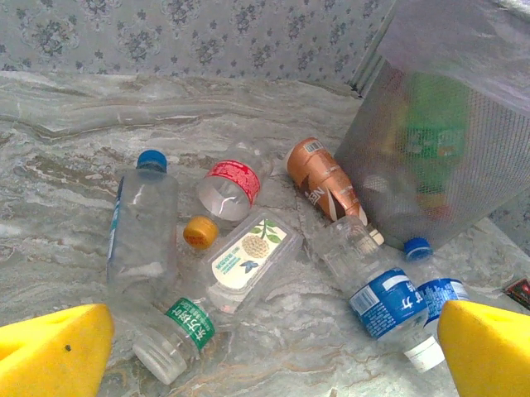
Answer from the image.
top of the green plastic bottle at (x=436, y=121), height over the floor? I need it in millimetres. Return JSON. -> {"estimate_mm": 208}
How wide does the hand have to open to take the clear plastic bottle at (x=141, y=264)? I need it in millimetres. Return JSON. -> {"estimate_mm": 51}
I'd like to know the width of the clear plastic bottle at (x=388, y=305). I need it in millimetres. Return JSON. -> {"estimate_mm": 62}
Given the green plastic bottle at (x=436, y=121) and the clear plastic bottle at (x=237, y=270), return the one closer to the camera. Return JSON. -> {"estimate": "clear plastic bottle"}
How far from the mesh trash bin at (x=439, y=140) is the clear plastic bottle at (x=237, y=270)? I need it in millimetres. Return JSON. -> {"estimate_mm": 245}
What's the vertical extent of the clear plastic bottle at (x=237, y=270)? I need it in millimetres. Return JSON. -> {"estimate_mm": 66}
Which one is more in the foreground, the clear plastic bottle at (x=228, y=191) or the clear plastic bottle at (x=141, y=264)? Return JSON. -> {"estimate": "clear plastic bottle at (x=141, y=264)"}
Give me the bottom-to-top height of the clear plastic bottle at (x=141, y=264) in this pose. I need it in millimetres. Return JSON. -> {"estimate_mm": 55}
